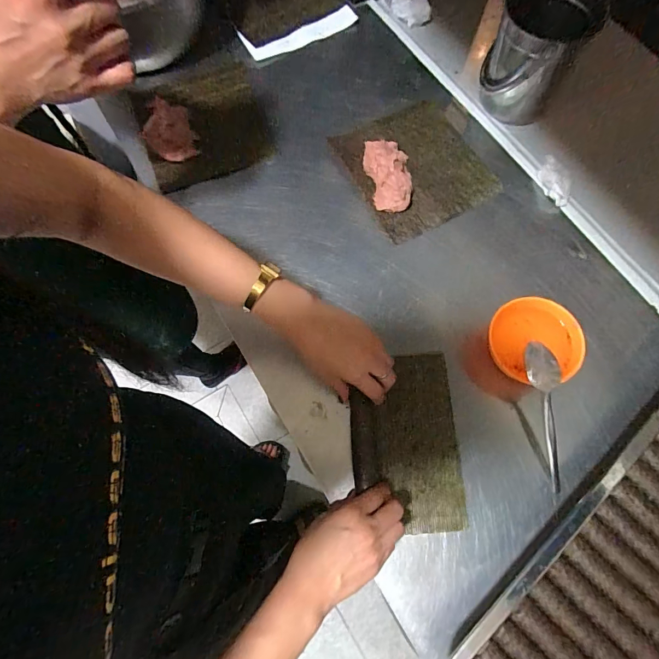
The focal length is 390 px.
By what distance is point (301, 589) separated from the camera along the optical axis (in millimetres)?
318

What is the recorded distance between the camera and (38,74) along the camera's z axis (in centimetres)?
32.0

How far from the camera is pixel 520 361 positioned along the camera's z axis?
1.509ft

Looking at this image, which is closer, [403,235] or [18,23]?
[18,23]

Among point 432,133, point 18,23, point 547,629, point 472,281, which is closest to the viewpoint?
point 18,23

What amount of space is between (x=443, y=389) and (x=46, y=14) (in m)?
0.491

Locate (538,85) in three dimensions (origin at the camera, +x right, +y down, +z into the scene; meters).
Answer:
(0.285, -0.330, 0.535)

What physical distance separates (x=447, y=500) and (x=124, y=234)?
0.419 meters

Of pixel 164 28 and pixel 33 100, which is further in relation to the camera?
pixel 164 28

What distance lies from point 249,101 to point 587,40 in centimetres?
45.9

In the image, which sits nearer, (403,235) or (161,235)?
(161,235)

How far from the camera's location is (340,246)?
0.539 m

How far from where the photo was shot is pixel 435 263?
52.4cm

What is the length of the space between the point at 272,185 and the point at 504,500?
52.0cm

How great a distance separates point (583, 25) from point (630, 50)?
0.068 m

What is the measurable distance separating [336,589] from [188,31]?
0.773 meters

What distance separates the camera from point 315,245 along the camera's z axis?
540mm

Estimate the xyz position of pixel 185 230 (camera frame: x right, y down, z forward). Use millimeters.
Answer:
(-125, -85, 341)

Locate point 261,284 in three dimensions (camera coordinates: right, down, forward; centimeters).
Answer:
(-6.5, -4.2, 37.6)

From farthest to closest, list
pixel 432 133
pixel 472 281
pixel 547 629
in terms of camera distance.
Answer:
pixel 432 133
pixel 472 281
pixel 547 629

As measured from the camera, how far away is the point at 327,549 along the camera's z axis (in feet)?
1.103

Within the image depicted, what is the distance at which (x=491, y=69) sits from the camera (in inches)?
21.83

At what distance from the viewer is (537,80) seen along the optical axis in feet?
1.733
